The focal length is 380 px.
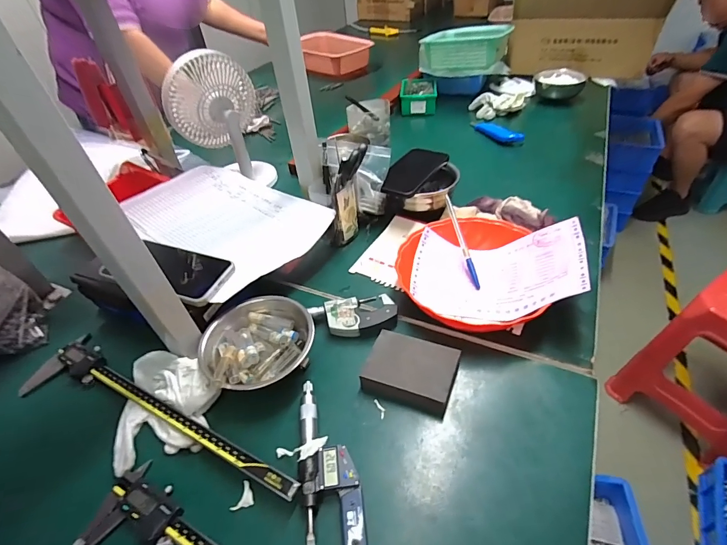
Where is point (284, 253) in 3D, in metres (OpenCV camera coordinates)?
(-0.107, -0.025, 0.519)

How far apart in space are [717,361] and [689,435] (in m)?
0.310

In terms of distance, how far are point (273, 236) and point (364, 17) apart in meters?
2.183

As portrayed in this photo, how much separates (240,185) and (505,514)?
606mm

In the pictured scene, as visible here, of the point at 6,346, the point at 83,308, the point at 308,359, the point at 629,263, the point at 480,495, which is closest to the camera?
the point at 480,495

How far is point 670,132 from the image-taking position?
177.5cm

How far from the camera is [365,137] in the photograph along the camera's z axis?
2.837 ft

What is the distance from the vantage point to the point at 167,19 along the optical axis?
3.771ft

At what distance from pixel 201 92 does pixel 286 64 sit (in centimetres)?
28.3

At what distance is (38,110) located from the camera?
27.4 cm

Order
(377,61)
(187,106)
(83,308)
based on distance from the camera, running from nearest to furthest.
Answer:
1. (83,308)
2. (187,106)
3. (377,61)

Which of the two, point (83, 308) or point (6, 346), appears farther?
point (83, 308)

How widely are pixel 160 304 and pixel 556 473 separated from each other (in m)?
0.420

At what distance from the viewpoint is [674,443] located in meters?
1.090

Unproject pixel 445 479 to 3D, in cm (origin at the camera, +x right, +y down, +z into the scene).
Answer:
(7.8, 19.6, 34.7)

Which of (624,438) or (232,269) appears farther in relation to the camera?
(624,438)

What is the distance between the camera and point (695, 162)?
170.3 centimetres

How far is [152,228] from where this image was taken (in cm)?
56.9

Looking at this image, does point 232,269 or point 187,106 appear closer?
point 232,269

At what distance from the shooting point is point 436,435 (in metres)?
0.380

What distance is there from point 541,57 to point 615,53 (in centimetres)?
21.0

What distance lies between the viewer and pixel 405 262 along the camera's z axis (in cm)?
52.1

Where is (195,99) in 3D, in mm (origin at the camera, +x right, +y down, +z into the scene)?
(-300, -311, 702)
